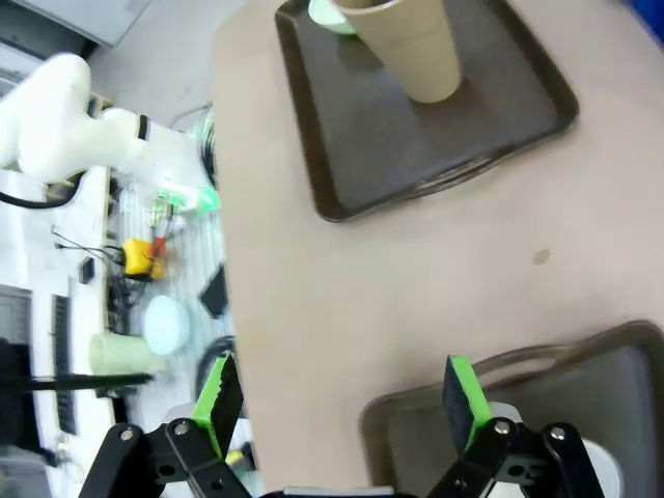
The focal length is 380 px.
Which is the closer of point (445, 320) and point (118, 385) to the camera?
point (445, 320)

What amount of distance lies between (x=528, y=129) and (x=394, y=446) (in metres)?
0.331

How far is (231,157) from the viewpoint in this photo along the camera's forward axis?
0.509 m

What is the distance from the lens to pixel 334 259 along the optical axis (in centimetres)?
40.1

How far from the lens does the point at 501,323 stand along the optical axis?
310 millimetres

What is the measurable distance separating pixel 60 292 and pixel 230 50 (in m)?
0.610

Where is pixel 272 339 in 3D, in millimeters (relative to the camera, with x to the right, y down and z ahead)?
(-74, 93, 423)

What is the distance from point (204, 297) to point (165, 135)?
0.314 meters

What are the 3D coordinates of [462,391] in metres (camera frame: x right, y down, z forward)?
(0.041, 0.043, 0.112)

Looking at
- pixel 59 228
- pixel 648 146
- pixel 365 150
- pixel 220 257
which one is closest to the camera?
pixel 648 146

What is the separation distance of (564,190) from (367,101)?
237mm

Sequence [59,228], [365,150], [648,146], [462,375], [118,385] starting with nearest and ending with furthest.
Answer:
[462,375], [648,146], [365,150], [118,385], [59,228]

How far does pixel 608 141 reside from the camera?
0.915 ft

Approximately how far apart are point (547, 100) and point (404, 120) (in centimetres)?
15.4

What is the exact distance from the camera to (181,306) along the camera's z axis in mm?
669

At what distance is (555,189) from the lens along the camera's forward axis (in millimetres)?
302

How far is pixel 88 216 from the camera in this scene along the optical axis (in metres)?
0.855

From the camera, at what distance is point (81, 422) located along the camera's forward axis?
75.8 centimetres

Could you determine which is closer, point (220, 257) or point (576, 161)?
point (576, 161)

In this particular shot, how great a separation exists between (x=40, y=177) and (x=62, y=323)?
1.941ft

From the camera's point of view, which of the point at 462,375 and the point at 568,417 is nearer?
the point at 462,375

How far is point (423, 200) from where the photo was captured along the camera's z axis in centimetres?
36.4

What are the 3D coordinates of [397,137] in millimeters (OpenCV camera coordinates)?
(65, -128, 383)
